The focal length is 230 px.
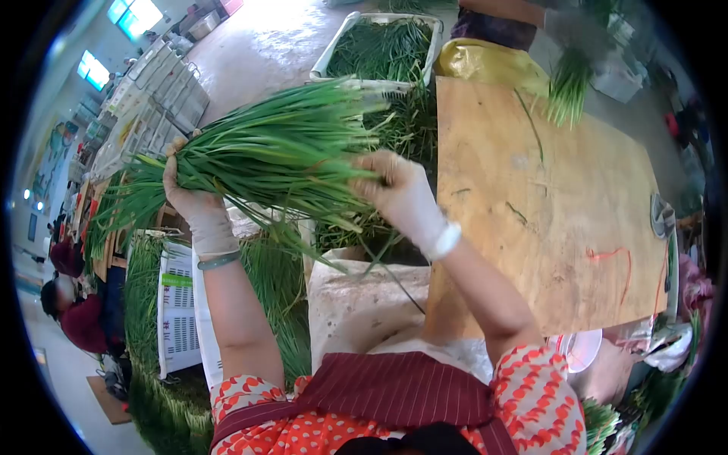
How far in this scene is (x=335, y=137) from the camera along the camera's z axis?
292mm

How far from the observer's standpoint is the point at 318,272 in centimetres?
48.2

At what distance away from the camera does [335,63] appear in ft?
2.69

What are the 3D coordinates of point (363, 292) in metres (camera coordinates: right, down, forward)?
(-0.006, 0.124, 0.428)

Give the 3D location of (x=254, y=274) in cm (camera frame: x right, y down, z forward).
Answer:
(-38.9, 16.8, 73.2)

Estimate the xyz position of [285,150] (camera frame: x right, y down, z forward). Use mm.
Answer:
(-79, -74, 209)

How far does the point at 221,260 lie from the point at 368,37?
1.12 meters

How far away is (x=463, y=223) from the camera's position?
1.279 ft

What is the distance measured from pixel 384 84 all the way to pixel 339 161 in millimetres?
645

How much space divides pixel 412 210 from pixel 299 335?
2.032 ft

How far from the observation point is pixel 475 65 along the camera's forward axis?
583 millimetres

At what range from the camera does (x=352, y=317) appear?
0.40m

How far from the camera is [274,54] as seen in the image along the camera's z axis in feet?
4.85

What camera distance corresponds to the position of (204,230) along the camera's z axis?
0.24m

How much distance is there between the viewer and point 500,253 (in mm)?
364
